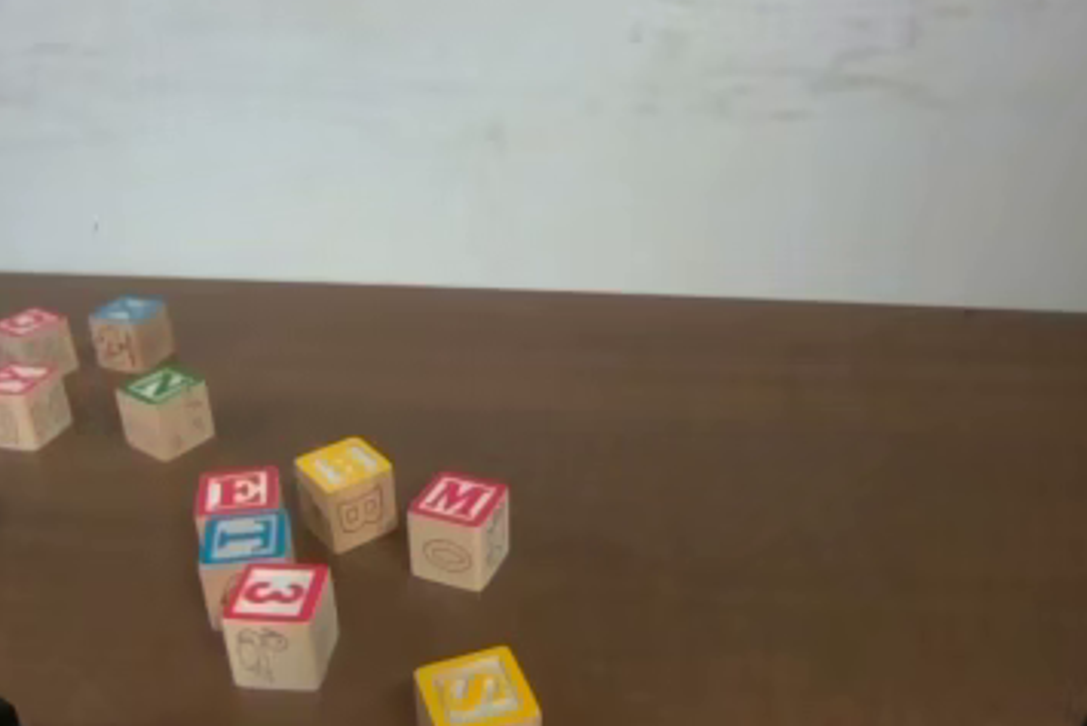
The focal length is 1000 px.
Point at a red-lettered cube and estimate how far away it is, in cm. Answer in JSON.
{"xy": [457, 516], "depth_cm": 37.0}
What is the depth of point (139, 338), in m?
0.530
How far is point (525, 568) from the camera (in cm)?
39.1
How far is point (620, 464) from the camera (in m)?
0.456
